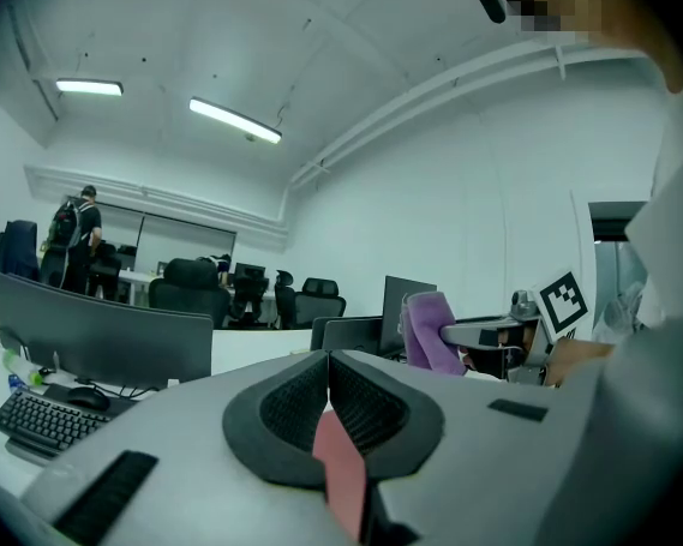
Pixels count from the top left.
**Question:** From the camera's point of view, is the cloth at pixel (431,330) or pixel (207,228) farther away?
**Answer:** Pixel (207,228)

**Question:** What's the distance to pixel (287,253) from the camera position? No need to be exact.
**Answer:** Roughly 3.6 m

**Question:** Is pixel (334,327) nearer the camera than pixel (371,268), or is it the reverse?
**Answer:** Pixel (334,327)

